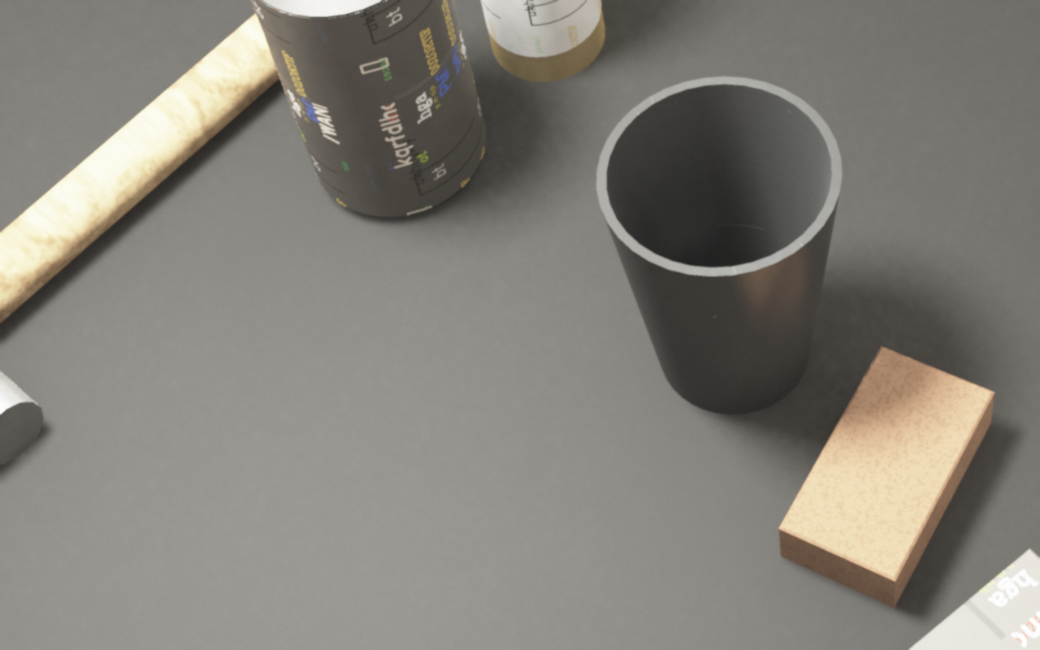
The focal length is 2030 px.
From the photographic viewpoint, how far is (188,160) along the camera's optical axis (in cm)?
77.8

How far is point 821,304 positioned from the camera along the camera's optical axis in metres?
0.706

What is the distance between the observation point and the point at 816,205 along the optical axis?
0.640 meters

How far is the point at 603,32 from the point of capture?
0.778m

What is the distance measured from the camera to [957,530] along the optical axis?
654 mm

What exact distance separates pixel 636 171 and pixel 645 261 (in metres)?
0.051

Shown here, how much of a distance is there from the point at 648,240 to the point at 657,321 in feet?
0.120

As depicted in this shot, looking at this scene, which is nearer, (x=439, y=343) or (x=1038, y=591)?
(x=1038, y=591)

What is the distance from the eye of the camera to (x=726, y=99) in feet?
2.088

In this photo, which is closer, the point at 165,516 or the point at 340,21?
the point at 340,21

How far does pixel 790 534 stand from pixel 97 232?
285 millimetres

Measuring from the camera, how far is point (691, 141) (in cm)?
65.0

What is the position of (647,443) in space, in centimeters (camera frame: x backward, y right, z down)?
(-68.6, 4.3, 4.0)

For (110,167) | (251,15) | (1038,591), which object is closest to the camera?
(1038,591)

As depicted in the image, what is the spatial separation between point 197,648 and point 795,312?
0.225 m

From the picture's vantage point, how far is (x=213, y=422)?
71.4 cm

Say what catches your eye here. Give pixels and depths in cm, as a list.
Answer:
- box [886,476]: 64.3 cm

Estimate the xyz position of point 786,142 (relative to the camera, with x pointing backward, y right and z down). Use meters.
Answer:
(-0.639, 0.084, -0.057)
